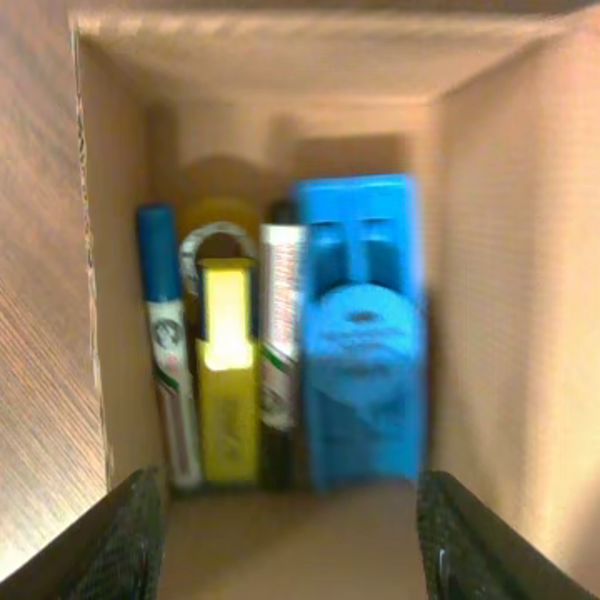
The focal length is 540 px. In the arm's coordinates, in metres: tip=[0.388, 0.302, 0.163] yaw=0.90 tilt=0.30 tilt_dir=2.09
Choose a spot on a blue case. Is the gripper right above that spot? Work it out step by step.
Blue case: pixel (362, 297)
Going straight down, the gripper lands at: (257, 327)
Error right in the picture: about 0.046 m
Error up in the picture: about 0.014 m
Picture right, in the arm's axes = (cos(yaw), sin(yaw)) = (cos(0.90), sin(0.90)) = (0.622, 0.783)
Picture up, in the arm's axes = (-sin(yaw), cos(yaw)) = (-0.783, 0.622)
Move = error right * picture right + error up * picture up = 0.046 * (0.622, 0.783) + 0.014 * (-0.783, 0.622) = (0.018, 0.045) m
New position = tip + move = (0.388, 0.302) + (0.018, 0.045) = (0.406, 0.347) m
Length of the move = sqrt(0.018^2 + 0.045^2) = 0.048 m
Lined up (within 0.02 m)? 0.048 >= 0.02, so no
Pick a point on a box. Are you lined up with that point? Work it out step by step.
Box: pixel (310, 99)
Going straight down, the gripper lands at: (257, 327)
Error right in the picture: about 0.026 m
Error up in the picture: about 0.102 m
Picture right, in the arm's axes = (cos(yaw), sin(yaw)) = (cos(0.90), sin(0.90)) = (0.622, 0.783)
Picture up, in the arm's axes = (-sin(yaw), cos(yaw)) = (-0.783, 0.622)
Move = error right * picture right + error up * picture up = 0.026 * (0.622, 0.783) + 0.102 * (-0.783, 0.622) = (-0.064, 0.084) m
New position = tip + move = (0.388, 0.302) + (-0.064, 0.084) = (0.324, 0.386) m
Length of the move = sqrt((-0.064)^2 + 0.084^2) = 0.106 m
Lined up (within 0.02 m)? 0.106 >= 0.02, so no
